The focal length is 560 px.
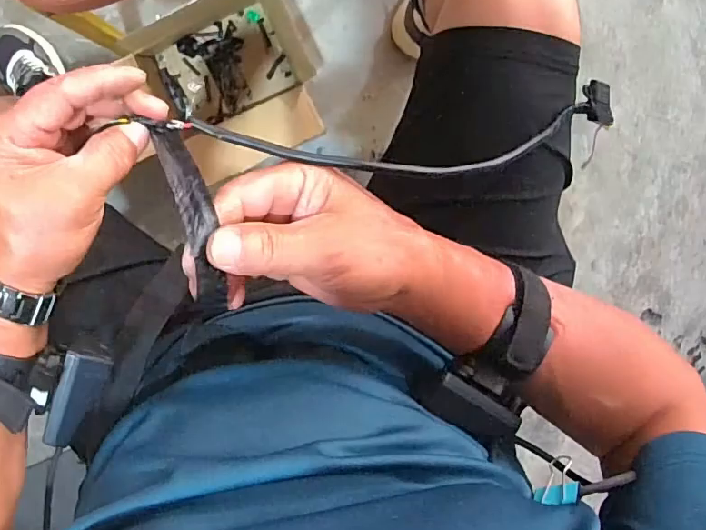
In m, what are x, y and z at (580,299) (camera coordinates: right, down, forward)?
(0.143, 0.023, 0.325)

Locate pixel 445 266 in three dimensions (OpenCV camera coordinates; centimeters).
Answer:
(5.1, 0.1, 30.3)

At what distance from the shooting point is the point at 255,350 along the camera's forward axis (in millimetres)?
363

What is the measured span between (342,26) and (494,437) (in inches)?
25.82

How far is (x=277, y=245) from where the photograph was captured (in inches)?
10.38

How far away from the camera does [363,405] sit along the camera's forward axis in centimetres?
30.4

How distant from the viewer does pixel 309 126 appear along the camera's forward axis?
28.07 inches

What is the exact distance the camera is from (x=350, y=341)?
0.367 m

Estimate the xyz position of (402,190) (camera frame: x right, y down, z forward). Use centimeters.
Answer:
(4.1, -5.8, 44.5)

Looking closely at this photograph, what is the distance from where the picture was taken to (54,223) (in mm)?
239

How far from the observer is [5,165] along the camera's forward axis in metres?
0.221

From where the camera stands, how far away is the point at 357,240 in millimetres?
275

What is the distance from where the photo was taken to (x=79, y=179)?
24.1 cm
